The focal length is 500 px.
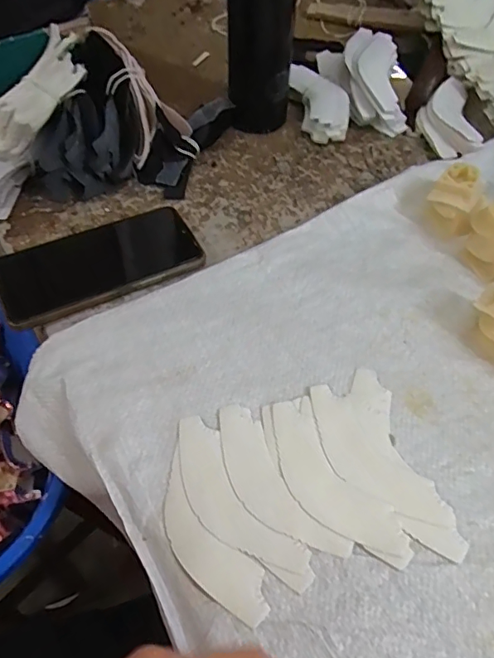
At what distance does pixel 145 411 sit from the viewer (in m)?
0.342

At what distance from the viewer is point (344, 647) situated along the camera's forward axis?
0.878 ft

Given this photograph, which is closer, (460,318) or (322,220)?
(460,318)

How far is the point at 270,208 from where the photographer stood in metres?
0.475

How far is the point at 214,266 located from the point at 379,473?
0.689 ft

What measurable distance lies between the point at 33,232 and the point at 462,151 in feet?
1.396

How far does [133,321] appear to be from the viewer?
0.385 metres

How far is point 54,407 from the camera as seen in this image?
0.357m

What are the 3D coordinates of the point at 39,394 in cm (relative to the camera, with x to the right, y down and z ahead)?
(-15.0, 4.7, 36.0)

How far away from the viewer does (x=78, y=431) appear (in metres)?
0.334

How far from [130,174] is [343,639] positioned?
0.413m

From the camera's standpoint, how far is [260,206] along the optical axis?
476 millimetres

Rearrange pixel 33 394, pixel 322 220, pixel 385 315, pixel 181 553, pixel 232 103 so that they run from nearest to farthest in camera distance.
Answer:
pixel 181 553 → pixel 33 394 → pixel 385 315 → pixel 322 220 → pixel 232 103

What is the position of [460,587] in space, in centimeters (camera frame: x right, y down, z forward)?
(12.2, 14.8, 28.6)

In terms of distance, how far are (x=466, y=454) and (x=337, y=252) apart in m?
0.193

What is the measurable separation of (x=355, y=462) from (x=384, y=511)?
0.113 feet

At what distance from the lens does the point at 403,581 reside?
0.287 metres

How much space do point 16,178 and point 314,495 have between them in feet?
1.277

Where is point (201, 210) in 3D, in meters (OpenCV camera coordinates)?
(-0.043, -0.111, 0.471)

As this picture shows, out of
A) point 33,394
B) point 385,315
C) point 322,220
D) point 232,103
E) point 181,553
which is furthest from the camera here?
point 232,103

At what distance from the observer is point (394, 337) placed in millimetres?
386

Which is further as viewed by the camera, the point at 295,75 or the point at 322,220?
the point at 295,75

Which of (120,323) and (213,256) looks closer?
(120,323)
